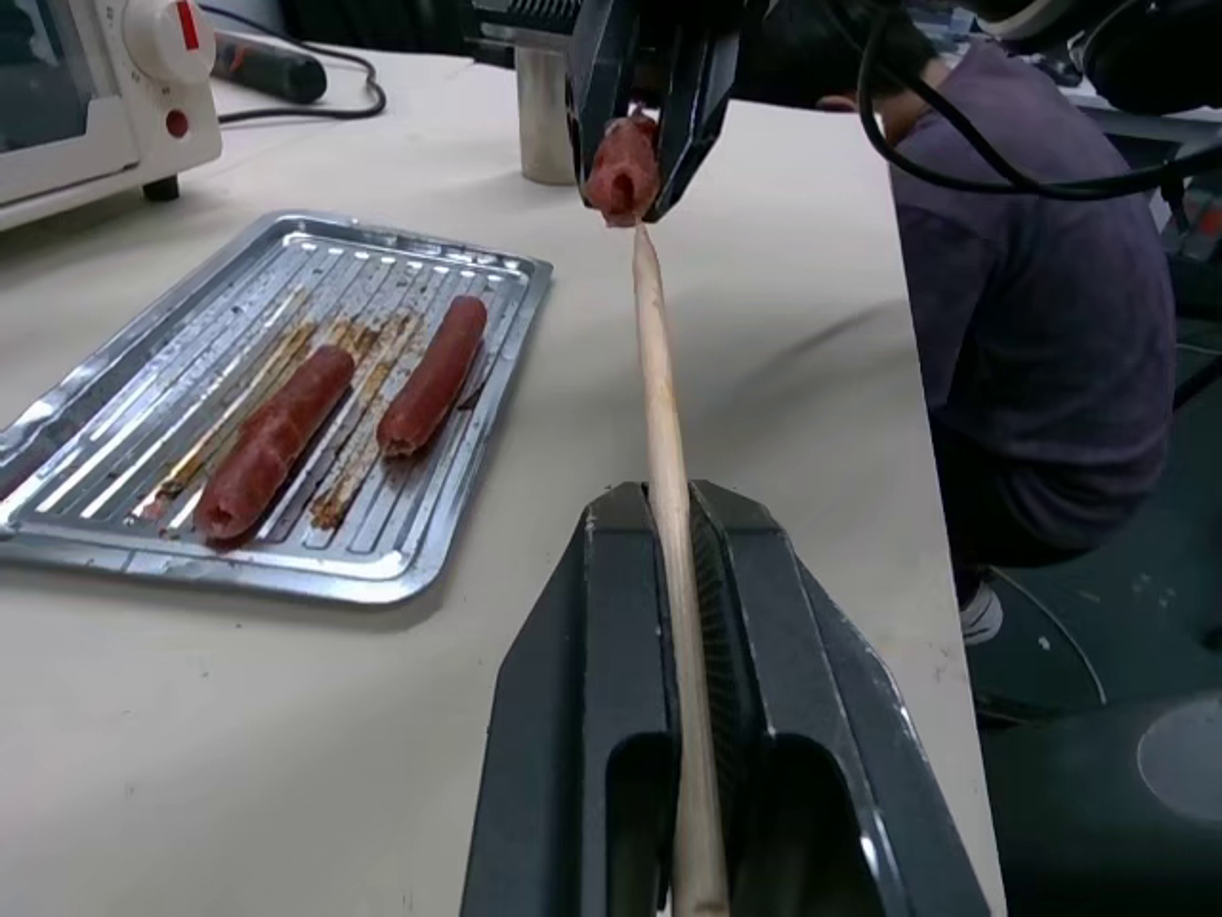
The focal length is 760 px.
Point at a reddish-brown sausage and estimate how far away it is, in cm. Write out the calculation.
Pixel: (625, 180)
Opposite edges: (623, 119), (623, 226)
Apparent span = 226 - 119 = 107 px
Physical span ≈ 2.1 cm
Distance = focal length * physical span / apparent span = 760 * 2.1 / 107 = 14.9 cm
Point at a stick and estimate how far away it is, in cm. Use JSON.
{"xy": [701, 845], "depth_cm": 6.4}
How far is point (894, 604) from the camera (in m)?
0.208
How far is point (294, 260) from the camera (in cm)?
34.1
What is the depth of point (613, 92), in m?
0.165
